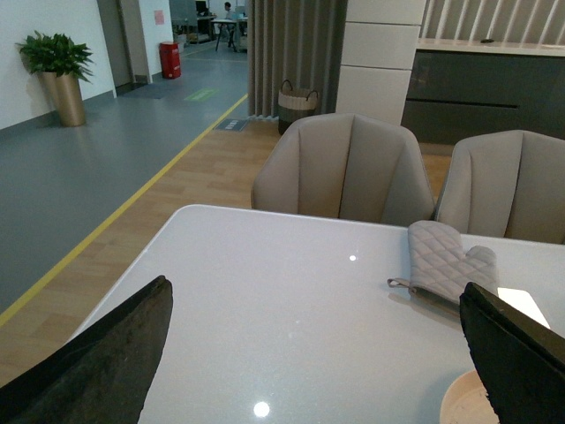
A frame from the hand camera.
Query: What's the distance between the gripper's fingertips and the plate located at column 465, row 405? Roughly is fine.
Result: About 0.44m from the plate located at column 465, row 405.
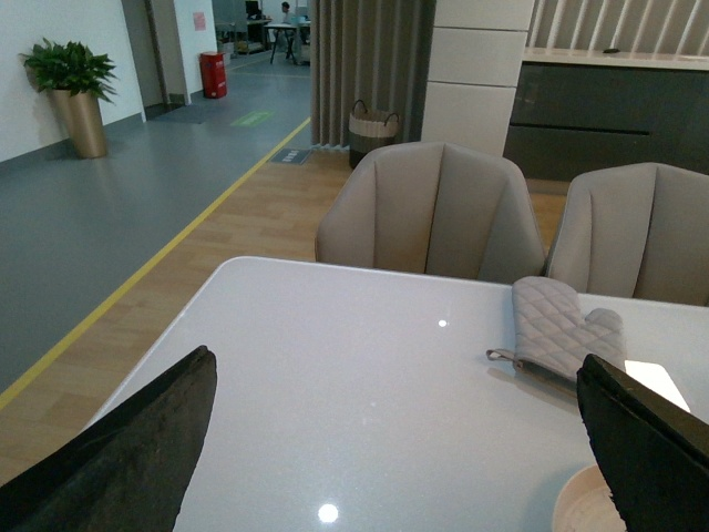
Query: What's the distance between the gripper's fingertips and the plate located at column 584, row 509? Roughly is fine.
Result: About 0.44m from the plate located at column 584, row 509.
